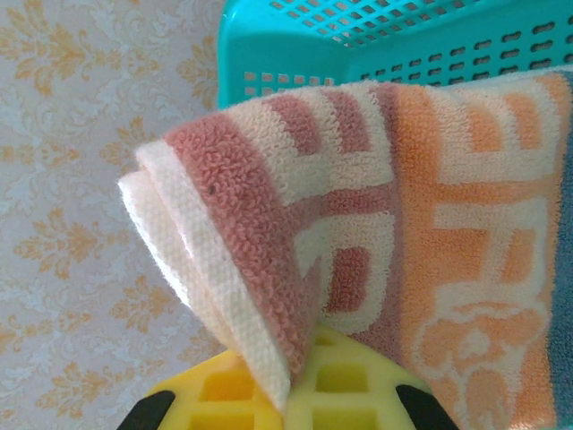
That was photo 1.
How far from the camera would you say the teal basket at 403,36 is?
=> The distance between the lens and the teal basket at 403,36 is 0.240 m.
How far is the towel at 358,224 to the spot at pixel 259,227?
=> Straight-line distance, the towel at 358,224 to the spot at pixel 259,227: 0.034 m.
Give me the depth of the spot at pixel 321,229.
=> Relative to the camera, the spot at pixel 321,229 sits at a depth of 0.082 m.
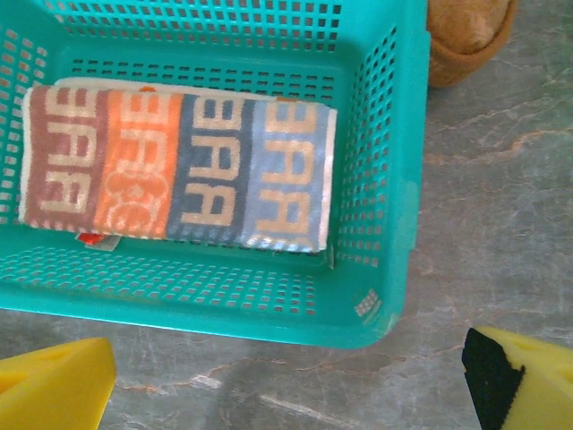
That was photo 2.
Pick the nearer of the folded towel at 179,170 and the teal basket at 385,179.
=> For the folded towel at 179,170 versus the teal basket at 385,179, closer to the camera is the teal basket.
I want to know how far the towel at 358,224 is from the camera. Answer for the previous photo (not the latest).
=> Along the camera's viewing axis, the towel at 358,224 is 0.089 m out.
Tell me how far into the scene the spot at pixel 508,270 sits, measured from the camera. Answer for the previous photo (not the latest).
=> The spot at pixel 508,270 sits 0.105 m from the camera.
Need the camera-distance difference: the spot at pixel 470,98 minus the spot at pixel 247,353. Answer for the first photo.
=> The extra depth of the spot at pixel 470,98 over the spot at pixel 247,353 is 0.032 m.
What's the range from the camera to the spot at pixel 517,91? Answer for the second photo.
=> The camera is separated from the spot at pixel 517,91 by 0.319 m.
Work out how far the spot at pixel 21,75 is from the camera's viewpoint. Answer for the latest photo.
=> The spot at pixel 21,75 sits 0.309 m from the camera.
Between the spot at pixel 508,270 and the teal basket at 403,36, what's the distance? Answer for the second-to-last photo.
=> The distance of the spot at pixel 508,270 from the teal basket at 403,36 is about 0.194 m.
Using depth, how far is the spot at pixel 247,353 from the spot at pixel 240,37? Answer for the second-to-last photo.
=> distance from the spot at pixel 247,353 to the spot at pixel 240,37 is roughly 0.245 m
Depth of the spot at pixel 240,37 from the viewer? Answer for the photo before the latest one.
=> The distance between the camera and the spot at pixel 240,37 comes out to 0.252 m.
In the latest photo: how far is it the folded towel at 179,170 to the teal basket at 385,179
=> Between the folded towel at 179,170 and the teal basket at 385,179, the distance is 0.163 m.
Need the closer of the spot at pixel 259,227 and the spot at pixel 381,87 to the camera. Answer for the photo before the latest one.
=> Comparing how far the spot at pixel 259,227 and the spot at pixel 381,87 are from the camera, the nearer is the spot at pixel 259,227.
